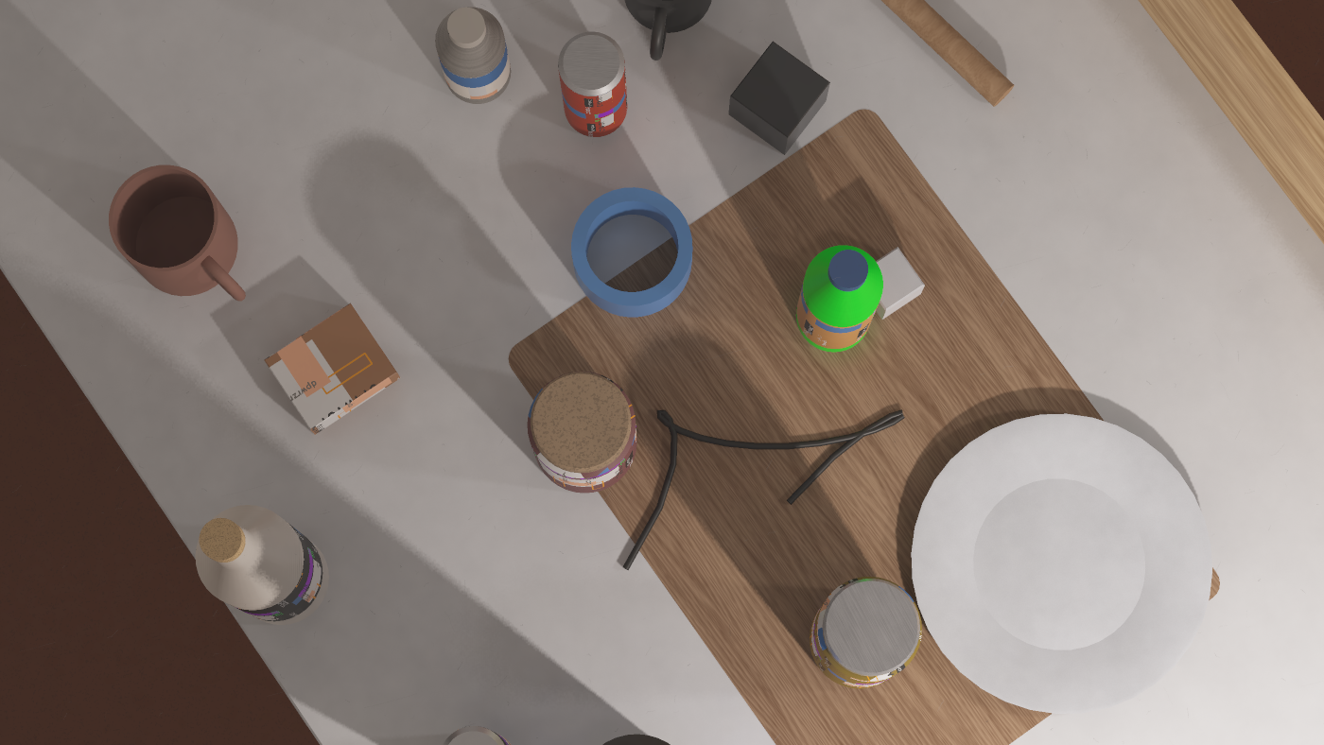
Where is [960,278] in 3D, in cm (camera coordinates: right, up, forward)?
(24.8, 7.8, 217.3)

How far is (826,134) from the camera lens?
7.197ft

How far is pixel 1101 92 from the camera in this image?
2200 millimetres

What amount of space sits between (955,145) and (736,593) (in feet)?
1.376

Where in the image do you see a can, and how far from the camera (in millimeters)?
(593, 83), 2063 millimeters

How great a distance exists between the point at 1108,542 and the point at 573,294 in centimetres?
48.4

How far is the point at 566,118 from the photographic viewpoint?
218.9cm

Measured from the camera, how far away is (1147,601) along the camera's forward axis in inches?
83.49

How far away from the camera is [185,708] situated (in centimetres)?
297.0

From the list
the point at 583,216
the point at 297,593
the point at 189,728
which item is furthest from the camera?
the point at 189,728

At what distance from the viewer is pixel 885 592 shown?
1985 millimetres

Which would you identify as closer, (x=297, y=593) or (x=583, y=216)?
(x=297, y=593)

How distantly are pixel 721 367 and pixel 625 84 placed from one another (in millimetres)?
246

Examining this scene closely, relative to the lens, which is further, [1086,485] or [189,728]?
[189,728]

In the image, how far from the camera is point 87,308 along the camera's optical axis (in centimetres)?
217.0

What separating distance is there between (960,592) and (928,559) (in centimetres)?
3.8

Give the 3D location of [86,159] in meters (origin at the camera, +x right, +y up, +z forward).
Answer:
(-0.482, 0.179, 2.191)

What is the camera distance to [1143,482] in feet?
6.993
